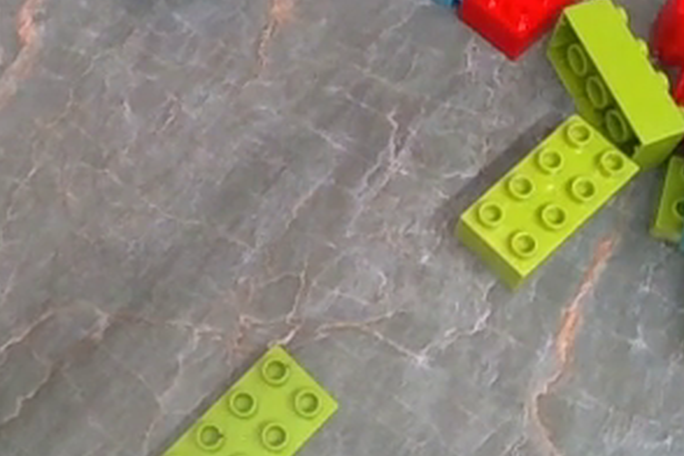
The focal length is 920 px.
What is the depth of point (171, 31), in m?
0.402
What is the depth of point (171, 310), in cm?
34.9
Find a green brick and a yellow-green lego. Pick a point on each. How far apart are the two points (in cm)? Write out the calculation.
Green brick: pixel (608, 68), depth ≈ 34.4 cm
Yellow-green lego: pixel (250, 433), depth ≈ 31.9 cm
Difference in the image plane ≈ 18.8 cm
Depth difference = 34.4 - 31.9 = 2.5 cm
Distance = √(difference in the image plane² + depth difference²) = √(18.8² + 2.5²) = 19.0 cm
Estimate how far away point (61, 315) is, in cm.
35.1
